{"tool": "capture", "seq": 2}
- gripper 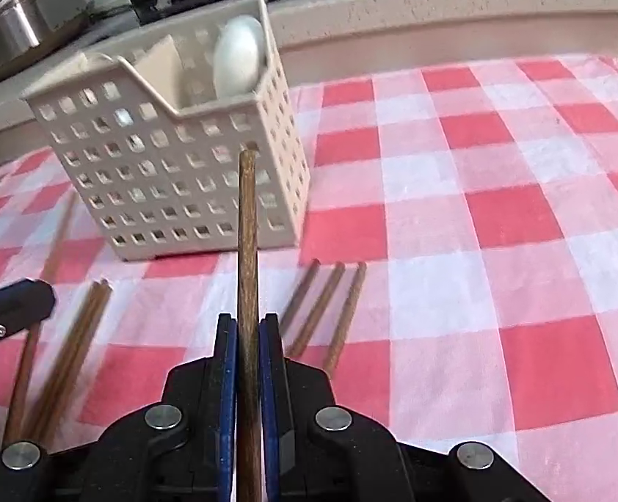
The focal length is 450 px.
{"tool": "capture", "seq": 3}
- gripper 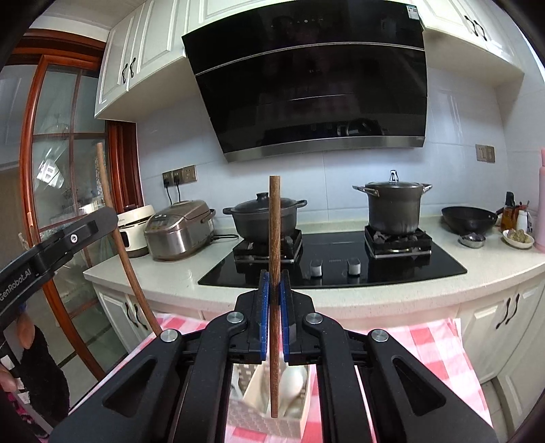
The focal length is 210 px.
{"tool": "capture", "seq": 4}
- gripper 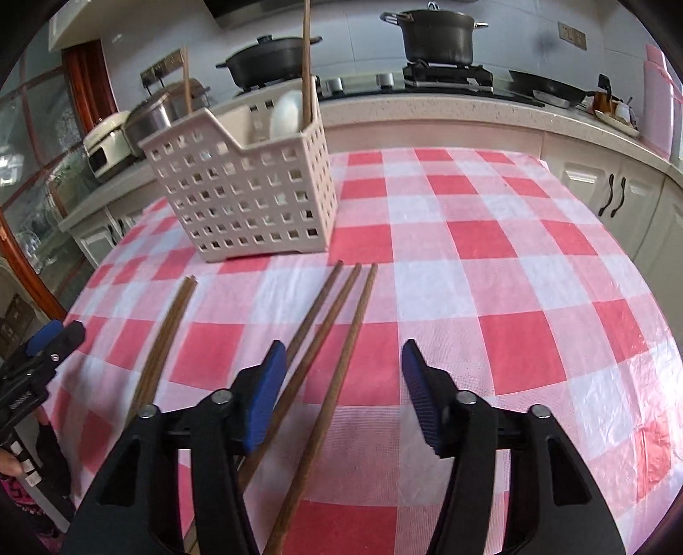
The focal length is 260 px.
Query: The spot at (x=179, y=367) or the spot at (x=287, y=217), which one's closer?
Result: The nearer to the camera, of the spot at (x=287, y=217) and the spot at (x=179, y=367), is the spot at (x=179, y=367).
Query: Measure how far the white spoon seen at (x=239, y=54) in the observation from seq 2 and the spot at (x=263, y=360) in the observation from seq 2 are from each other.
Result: Straight-line distance, the white spoon seen at (x=239, y=54) in the observation from seq 2 to the spot at (x=263, y=360) in the observation from seq 2: 8.3 inches.
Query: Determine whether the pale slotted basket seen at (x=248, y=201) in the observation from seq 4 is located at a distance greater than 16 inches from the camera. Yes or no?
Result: no
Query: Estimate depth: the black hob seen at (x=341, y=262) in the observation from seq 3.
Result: From the lens, the black hob seen at (x=341, y=262) in the observation from seq 3 is about 24.1 inches away.
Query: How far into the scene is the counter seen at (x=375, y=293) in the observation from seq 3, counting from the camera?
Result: The distance between the lens and the counter seen at (x=375, y=293) in the observation from seq 3 is 16.9 inches.
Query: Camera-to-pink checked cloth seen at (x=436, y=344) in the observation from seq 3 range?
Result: From the lens, the pink checked cloth seen at (x=436, y=344) in the observation from seq 3 is about 12.1 inches away.
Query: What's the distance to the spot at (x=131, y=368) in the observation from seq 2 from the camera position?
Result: The estimated depth of the spot at (x=131, y=368) in the observation from seq 2 from the camera is 9.6 inches.
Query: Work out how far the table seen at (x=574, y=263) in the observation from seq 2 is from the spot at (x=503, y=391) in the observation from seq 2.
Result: Taking depth into account, the table seen at (x=574, y=263) in the observation from seq 2 and the spot at (x=503, y=391) in the observation from seq 2 are 3.7 inches apart.
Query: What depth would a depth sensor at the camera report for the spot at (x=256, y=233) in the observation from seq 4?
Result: The distance from the camera to the spot at (x=256, y=233) in the observation from seq 4 comes out to 8.8 inches.
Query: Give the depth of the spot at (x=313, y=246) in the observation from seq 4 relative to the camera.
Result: The z-distance from the camera to the spot at (x=313, y=246) in the observation from seq 4 is 9.1 inches.
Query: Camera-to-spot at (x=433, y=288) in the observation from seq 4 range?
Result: The distance from the camera to the spot at (x=433, y=288) in the observation from seq 4 is 7.3 inches.
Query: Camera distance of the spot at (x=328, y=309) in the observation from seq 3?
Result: The depth of the spot at (x=328, y=309) in the observation from seq 3 is 16.7 inches.
